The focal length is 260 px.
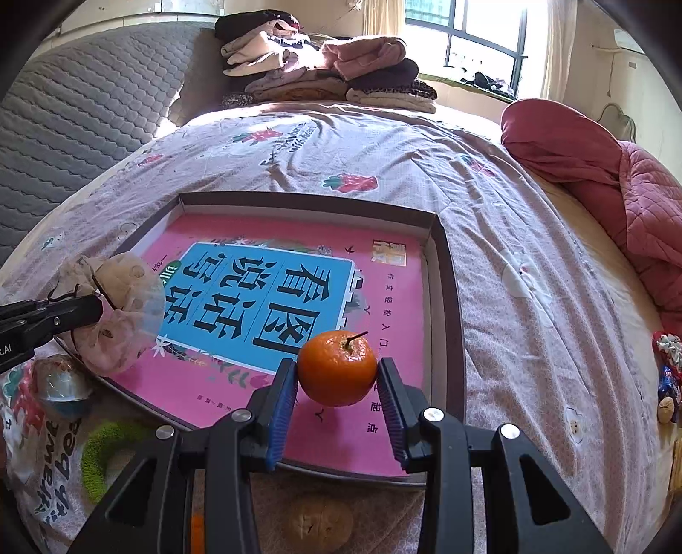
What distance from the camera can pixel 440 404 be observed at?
13.1 cm

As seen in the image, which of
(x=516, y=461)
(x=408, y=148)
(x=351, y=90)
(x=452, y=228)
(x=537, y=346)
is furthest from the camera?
(x=351, y=90)

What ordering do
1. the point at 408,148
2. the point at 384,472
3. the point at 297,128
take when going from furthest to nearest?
the point at 297,128, the point at 408,148, the point at 384,472

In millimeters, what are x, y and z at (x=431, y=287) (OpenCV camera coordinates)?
(73, -8, 197)

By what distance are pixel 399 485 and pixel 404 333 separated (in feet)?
0.339

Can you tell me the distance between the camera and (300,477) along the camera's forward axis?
111mm

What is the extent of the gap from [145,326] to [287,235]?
0.156 meters

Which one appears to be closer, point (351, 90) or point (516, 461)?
point (516, 461)

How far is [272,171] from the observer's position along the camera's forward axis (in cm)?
34.5

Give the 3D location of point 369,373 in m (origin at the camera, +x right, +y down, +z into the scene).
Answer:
(0.014, 0.033, 0.111)

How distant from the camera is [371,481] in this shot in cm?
8.8

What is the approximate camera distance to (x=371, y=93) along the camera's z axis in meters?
0.821

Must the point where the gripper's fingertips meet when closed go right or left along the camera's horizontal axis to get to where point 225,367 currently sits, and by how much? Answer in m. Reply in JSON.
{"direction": "left", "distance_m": 0.072}

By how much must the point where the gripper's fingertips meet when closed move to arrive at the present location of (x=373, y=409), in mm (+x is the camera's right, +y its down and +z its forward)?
(18, 25, 7)

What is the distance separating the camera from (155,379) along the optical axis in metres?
0.139

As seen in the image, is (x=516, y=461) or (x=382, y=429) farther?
(x=382, y=429)

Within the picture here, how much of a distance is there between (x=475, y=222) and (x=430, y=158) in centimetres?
19.9

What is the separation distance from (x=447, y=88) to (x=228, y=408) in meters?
2.884

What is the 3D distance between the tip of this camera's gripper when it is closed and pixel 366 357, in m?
0.022

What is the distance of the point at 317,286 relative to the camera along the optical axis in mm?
201

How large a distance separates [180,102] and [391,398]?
121.9 centimetres

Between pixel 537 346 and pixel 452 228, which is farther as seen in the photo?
pixel 452 228

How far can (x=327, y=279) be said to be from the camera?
20.7 cm

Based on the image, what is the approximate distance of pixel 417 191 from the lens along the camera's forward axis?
31.8 centimetres

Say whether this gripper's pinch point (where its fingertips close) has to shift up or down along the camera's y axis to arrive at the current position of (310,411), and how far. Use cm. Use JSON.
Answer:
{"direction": "down", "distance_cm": 2.6}

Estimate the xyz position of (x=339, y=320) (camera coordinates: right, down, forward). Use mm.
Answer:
(1, 15, 180)

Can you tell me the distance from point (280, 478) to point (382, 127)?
0.651 meters
